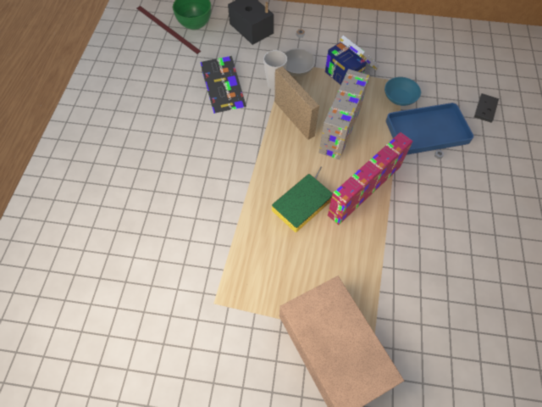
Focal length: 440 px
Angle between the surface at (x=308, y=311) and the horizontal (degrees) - 0 degrees
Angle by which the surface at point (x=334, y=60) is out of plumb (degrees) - 1 degree
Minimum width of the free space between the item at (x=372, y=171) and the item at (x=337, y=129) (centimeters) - 7.2 centimetres
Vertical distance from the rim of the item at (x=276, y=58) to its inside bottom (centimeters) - 7.7 centimetres
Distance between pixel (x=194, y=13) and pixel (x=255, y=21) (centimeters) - 19.9 centimetres
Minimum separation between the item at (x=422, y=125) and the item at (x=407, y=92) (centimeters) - 1.2 centimetres
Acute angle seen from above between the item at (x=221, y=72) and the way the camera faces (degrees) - 16 degrees
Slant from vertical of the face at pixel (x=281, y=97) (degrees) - 0 degrees
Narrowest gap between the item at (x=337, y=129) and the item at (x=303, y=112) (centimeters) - 2.3 centimetres
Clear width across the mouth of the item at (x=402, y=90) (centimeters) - 7.9 centimetres
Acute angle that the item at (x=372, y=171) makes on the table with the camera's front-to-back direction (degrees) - 45 degrees
